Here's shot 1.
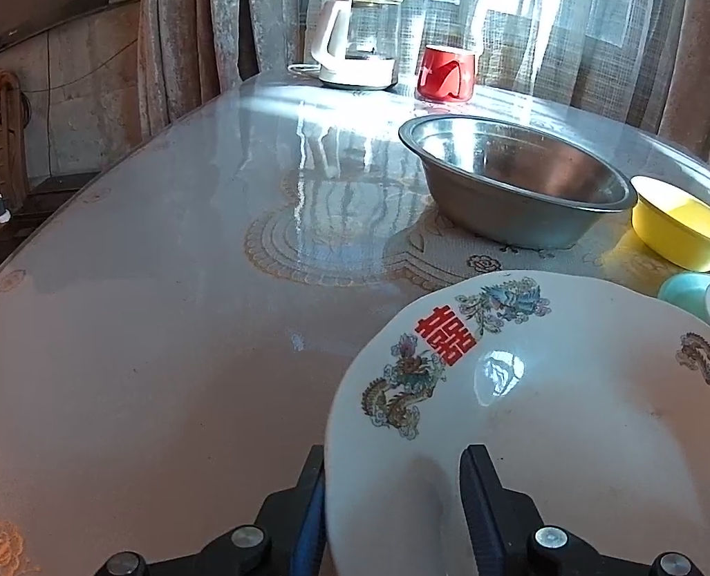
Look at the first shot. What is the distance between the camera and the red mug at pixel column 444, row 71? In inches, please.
About 22.7 inches.
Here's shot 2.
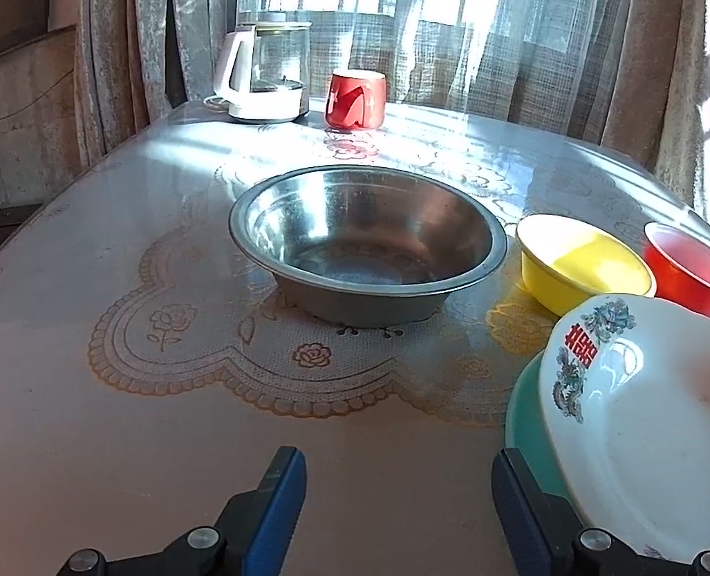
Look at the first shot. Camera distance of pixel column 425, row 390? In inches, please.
About 5.4 inches.
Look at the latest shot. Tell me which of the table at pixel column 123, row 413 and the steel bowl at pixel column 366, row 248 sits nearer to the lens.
The table.
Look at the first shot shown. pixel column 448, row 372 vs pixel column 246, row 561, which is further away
Pixel column 448, row 372.
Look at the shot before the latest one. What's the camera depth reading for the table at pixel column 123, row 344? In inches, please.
About 7.3 inches.
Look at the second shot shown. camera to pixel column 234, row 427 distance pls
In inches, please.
About 7.6 inches.
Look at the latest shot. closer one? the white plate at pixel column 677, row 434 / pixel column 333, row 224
The white plate at pixel column 677, row 434.
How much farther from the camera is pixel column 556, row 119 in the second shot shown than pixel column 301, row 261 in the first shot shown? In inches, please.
30.7 inches.
